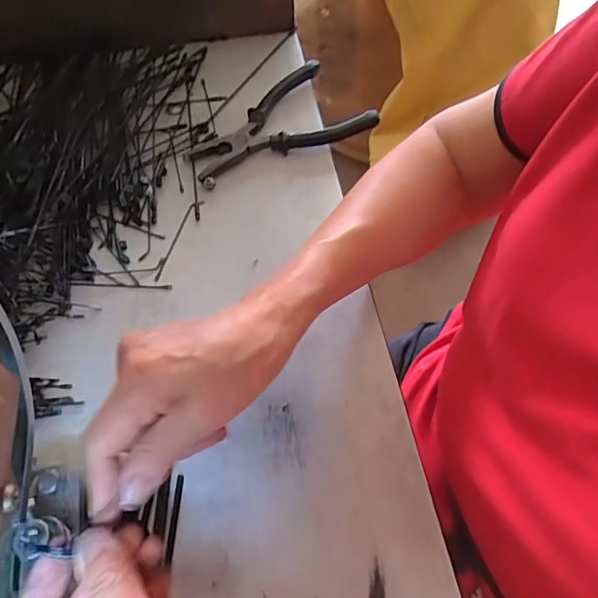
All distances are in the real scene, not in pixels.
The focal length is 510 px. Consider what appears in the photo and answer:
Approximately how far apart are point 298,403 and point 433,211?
6.32 inches

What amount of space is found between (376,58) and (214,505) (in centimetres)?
126.6

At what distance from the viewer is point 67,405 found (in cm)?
34.3

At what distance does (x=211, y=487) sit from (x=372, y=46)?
122.6 cm

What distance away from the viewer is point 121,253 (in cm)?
40.6

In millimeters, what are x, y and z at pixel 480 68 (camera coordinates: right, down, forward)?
(381, -485, 1069)

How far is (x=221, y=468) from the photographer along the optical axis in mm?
322

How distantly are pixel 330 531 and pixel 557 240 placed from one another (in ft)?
0.684

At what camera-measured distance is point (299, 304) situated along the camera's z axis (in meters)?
0.274

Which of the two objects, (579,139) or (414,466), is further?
(414,466)

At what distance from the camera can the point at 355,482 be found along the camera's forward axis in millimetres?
322

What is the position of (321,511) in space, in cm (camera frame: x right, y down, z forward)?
(1.3, 13.0, 31.3)

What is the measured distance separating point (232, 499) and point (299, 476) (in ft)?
0.144

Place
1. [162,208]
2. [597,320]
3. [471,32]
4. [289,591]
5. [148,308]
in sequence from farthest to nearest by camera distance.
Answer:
1. [471,32]
2. [162,208]
3. [148,308]
4. [289,591]
5. [597,320]

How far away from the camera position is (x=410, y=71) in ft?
3.471

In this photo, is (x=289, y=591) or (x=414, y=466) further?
(x=414, y=466)

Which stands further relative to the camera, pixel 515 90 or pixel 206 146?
pixel 206 146

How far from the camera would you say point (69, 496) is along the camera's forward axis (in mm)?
281

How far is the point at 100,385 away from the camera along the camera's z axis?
35.1cm

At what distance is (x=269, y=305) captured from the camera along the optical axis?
0.881 feet

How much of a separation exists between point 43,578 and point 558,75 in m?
0.360

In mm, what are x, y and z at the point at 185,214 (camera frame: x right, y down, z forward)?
(-98, -72, 428)

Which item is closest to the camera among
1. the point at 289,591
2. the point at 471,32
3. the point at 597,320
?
the point at 597,320
